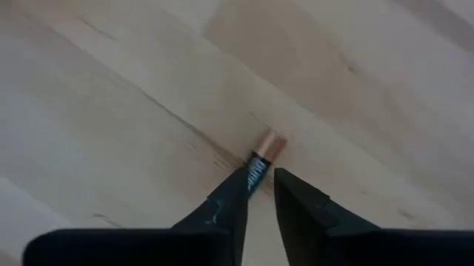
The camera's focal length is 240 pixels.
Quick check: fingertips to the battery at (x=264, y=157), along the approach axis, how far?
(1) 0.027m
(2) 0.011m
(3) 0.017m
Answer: (1) 0.027m
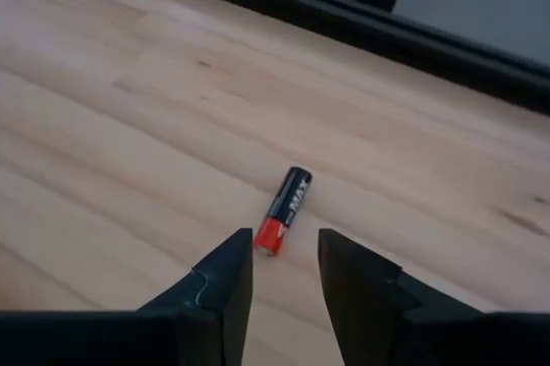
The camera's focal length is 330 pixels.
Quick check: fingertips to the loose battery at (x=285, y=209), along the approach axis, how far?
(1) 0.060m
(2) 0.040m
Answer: (1) 0.060m
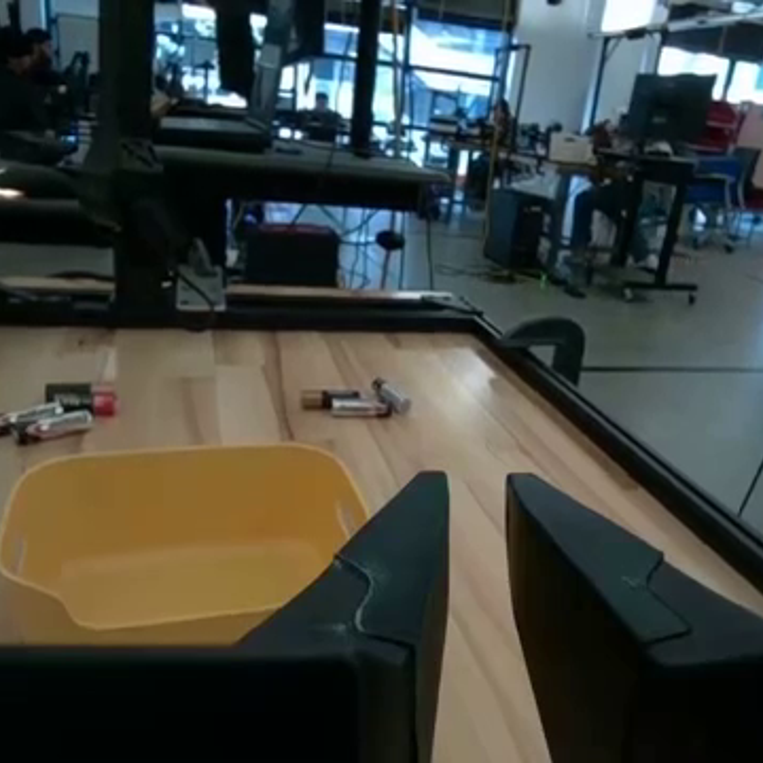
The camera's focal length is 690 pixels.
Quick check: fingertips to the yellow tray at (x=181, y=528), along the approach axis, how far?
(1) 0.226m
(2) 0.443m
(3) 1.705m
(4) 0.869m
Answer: (1) 0.226m
